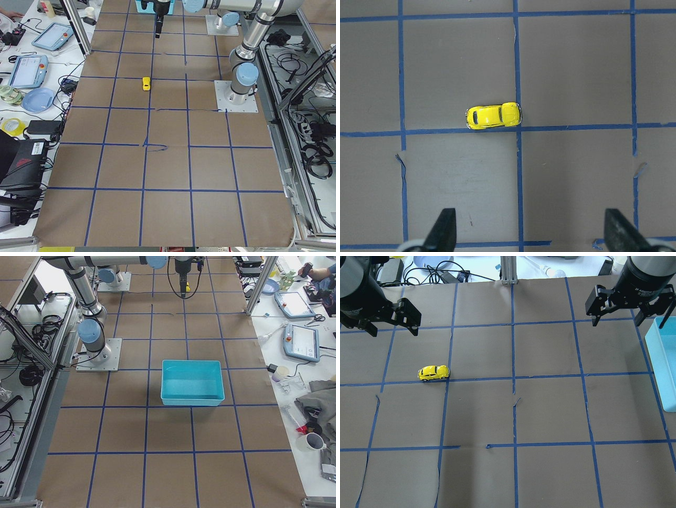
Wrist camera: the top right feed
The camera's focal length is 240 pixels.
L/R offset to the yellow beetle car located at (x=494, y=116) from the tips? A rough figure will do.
0.04 m left
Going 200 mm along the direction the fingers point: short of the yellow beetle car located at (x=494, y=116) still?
yes
